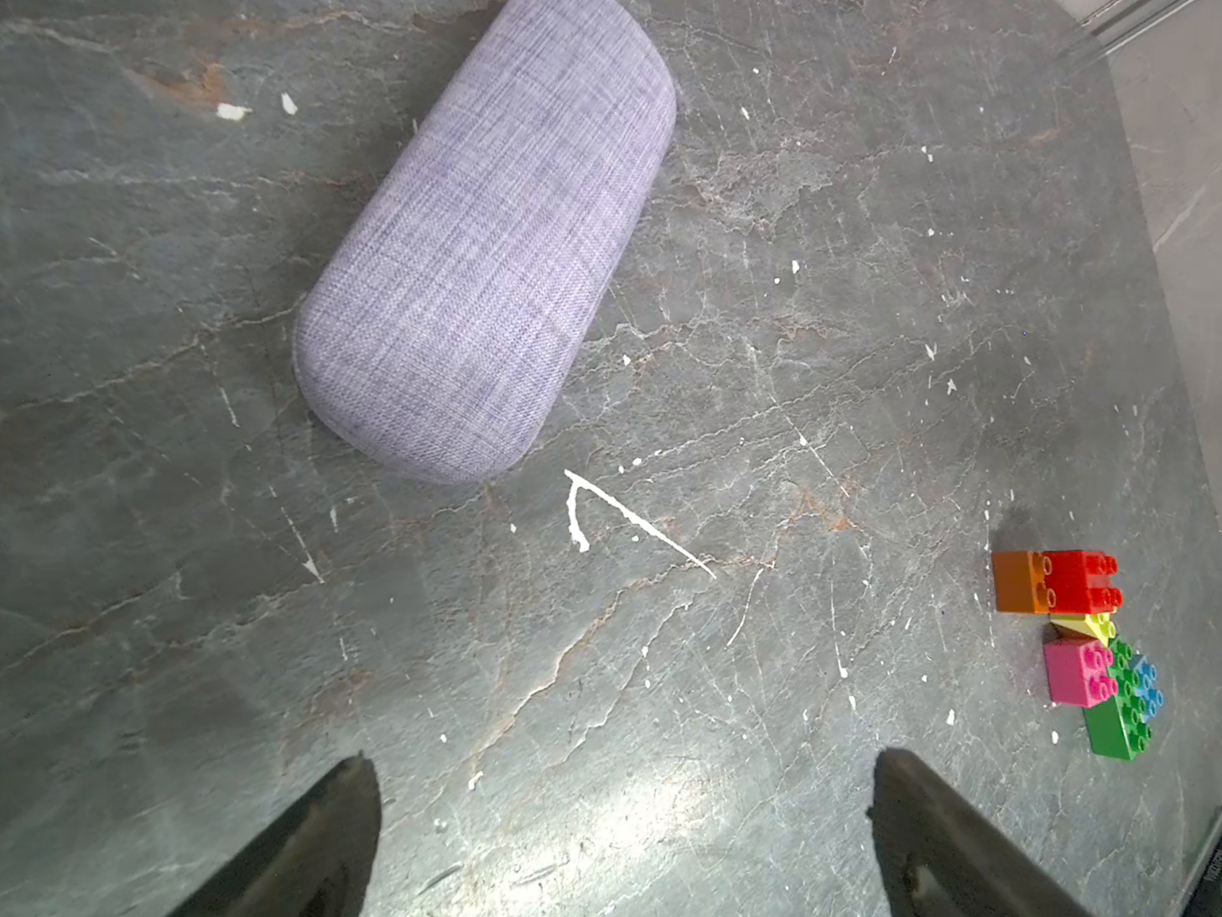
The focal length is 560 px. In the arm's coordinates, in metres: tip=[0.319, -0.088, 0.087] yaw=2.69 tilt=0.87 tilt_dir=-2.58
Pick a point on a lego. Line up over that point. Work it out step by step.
Lego: pixel (1078, 661)
Going straight down, the gripper lands at: (486, 725)
Error right in the picture: about 0.345 m
Error up in the picture: about 0.001 m
Picture right, in the arm's axes = (cos(yaw), sin(yaw)) = (cos(2.69), sin(2.69)) = (-0.900, 0.436)
Picture up, in the arm's axes = (-sin(yaw), cos(yaw)) = (-0.436, -0.900)
Move = error right * picture right + error up * picture up = 0.345 * (-0.900, 0.436) + 0.001 * (-0.436, -0.900) = (-0.311, 0.150) m
Goal = tip + move = (0.319, -0.088) + (-0.311, 0.150) = (0.008, 0.062) m
Distance to move = sqrt((-0.311)^2 + 0.150^2) = 0.345 m
Lined up before the move (within 0.02 m)? 0.345 >= 0.02, so no
